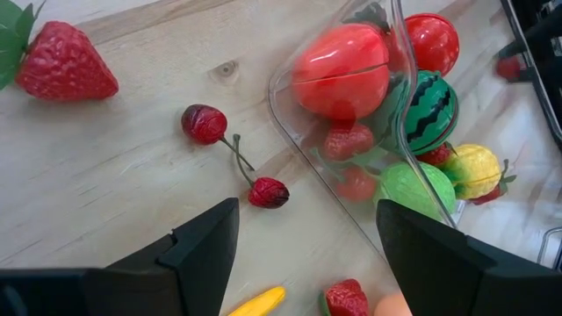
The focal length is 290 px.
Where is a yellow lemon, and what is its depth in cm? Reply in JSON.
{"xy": [471, 168], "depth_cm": 23.6}
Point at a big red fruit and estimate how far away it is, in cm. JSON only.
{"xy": [342, 71], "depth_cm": 15.7}
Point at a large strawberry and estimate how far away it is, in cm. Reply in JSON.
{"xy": [61, 64], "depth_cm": 10.6}
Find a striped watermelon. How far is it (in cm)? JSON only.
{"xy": [431, 111], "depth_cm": 17.7}
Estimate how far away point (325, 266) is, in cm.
19.9
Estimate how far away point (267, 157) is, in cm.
18.1
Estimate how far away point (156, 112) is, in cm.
14.9
